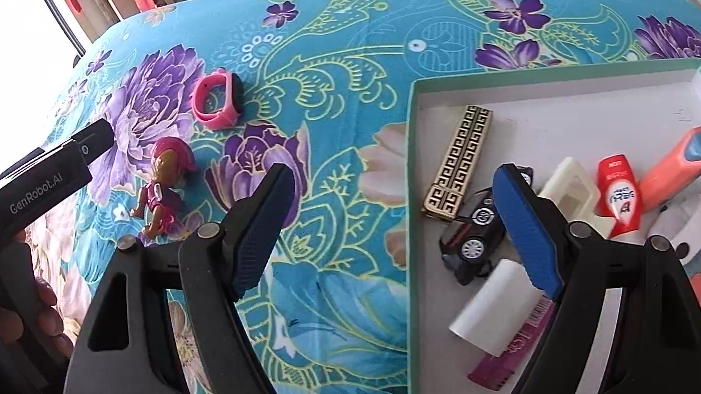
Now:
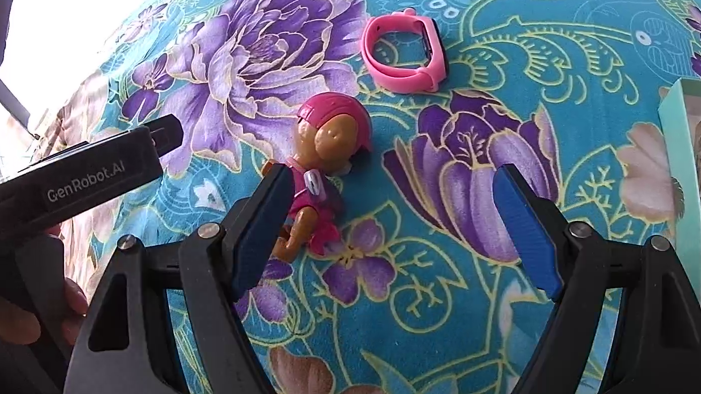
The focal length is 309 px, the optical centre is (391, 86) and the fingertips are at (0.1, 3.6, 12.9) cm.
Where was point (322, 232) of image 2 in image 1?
[168, 221]
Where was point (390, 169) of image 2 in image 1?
[208, 180]
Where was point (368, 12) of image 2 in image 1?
[205, 72]
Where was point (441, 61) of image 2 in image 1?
[231, 105]
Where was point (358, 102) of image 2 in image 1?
[181, 140]
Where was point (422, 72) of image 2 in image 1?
[220, 115]
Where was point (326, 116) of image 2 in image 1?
[159, 152]
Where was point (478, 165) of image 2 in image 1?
[255, 172]
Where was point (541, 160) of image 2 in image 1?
[297, 164]
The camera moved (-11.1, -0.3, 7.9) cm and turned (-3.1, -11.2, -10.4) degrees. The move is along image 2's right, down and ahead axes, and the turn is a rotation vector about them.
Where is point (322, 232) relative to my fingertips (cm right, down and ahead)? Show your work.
In image 1: (168, 221)
Lens distortion: too large to triangulate
Depth ~ 11.9 cm
Right of the camera ~ -3.0 cm
Down from the camera ~ 6.2 cm
From the fingertips = (right, down, depth) - fingertips = (-3.0, 6.2, 11.9) - (0.1, 3.6, 12.9) = (-3.1, 2.6, -1.0) cm
Would closing now pinch that exact spot? no
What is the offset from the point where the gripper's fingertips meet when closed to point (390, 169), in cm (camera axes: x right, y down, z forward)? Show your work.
In image 1: (208, 180)
Lens distortion: too large to triangulate
Depth ~ 15.2 cm
Right of the camera = (x - centre x) * depth / focal length = (390 - 391) * 15.2 / 309 = 0.0 cm
Down from the camera = (y - centre y) * depth / focal length = (169 - 86) * 15.2 / 309 = 4.1 cm
From the fingertips = (right, down, depth) - fingertips = (0.0, 4.1, 15.2) - (0.1, 3.6, 12.9) = (-0.1, 0.5, 2.3) cm
Would closing now pinch that exact spot? no
